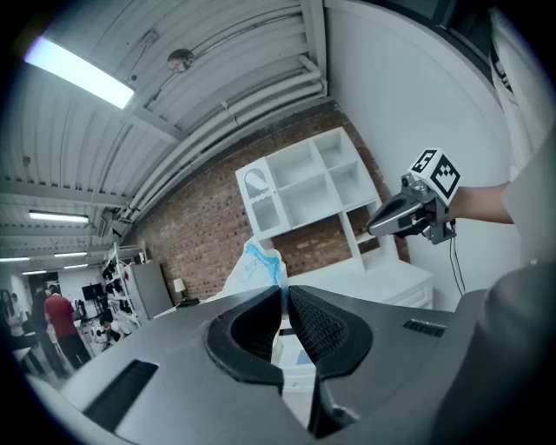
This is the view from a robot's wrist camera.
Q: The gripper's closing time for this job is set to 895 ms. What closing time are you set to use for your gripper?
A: 895 ms.
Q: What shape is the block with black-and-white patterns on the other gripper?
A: It is shaped like a cube.
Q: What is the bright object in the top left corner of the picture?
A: It is a long ceiling light.
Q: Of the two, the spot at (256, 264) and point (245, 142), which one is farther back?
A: point (245, 142)
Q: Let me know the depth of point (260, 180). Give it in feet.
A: around 3.5 feet
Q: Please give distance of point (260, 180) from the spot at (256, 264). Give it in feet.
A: around 3.4 feet
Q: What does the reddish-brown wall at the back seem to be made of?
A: Bricks.
